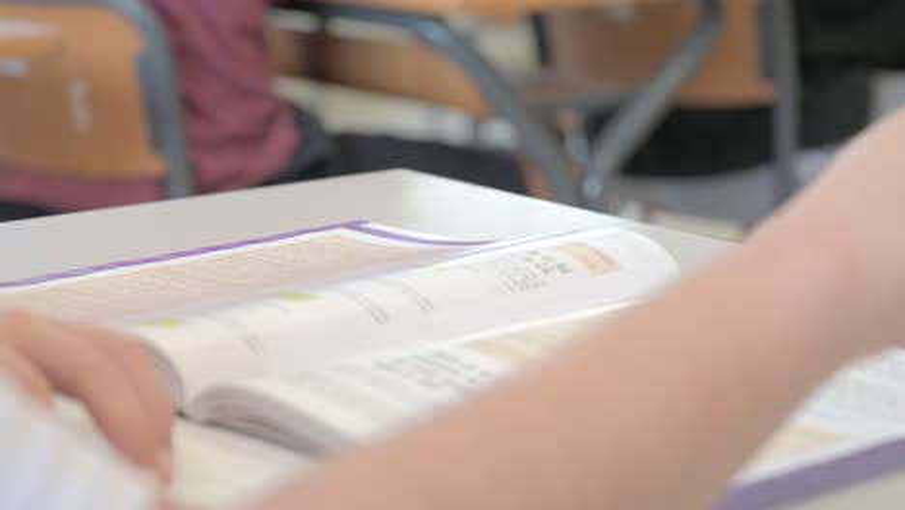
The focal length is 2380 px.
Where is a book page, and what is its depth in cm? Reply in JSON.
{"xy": [412, 308], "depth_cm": 101.6}
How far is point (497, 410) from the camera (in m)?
0.69
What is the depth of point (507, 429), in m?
0.69
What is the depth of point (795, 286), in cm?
74.1
